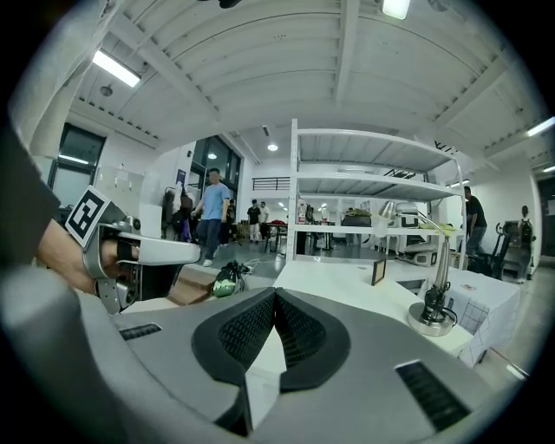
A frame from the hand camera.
**Say which is nearer to the lens: the spot at (x=243, y=247) or the white shelf rack at pixel (x=373, y=186).**
Going with the white shelf rack at pixel (x=373, y=186).

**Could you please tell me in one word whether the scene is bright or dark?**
Bright

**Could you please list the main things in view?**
Gripper, shelf rack, desk lamp, table, people

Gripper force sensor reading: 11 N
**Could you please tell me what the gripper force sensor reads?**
The gripper force sensor reads 11 N.

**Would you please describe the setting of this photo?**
It is a large indoor workspace with a white ceiling and several people in it.

